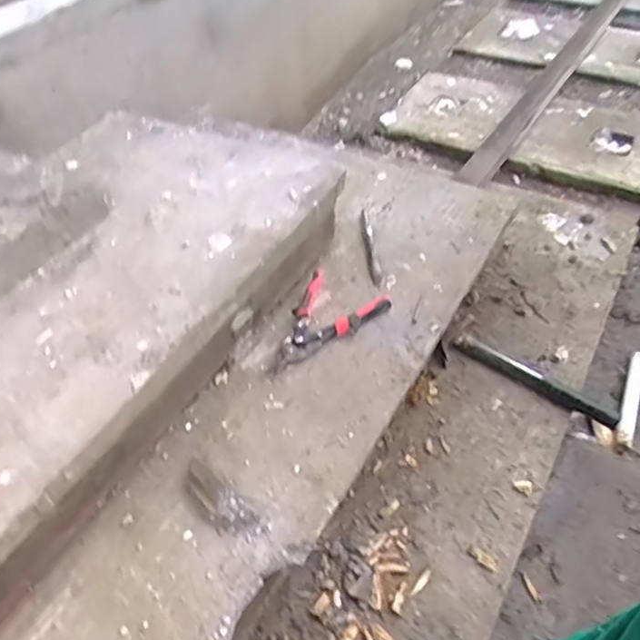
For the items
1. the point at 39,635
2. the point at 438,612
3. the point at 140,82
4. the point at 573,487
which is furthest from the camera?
the point at 140,82

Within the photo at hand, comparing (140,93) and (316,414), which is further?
(140,93)

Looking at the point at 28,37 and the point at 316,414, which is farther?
the point at 28,37

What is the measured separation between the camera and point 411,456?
0.973 meters

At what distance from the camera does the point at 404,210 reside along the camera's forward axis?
45.84 inches

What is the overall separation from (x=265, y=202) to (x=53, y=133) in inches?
18.95

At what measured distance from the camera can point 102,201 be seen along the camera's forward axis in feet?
3.252

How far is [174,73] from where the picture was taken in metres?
1.368

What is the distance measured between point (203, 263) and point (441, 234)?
46.3 cm

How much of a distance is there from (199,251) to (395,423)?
43.3 cm

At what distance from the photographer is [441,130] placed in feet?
5.894

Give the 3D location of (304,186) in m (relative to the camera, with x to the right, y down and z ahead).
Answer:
(-0.026, -0.225, 1.011)

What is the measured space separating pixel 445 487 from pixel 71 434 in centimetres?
55.3

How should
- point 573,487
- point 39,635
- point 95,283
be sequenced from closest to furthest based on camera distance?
point 39,635
point 95,283
point 573,487

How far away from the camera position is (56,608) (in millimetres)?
709

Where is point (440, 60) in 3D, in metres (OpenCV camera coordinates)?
(0.443, -0.952, 2.197)

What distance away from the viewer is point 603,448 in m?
1.031

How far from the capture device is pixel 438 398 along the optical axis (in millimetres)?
1045

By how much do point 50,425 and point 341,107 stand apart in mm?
1565

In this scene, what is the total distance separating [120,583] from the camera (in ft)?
2.368

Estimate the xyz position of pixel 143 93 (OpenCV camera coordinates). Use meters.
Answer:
(-0.386, -0.496, 1.316)

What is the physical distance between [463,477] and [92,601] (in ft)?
1.820

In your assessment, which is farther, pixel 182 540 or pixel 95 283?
pixel 95 283
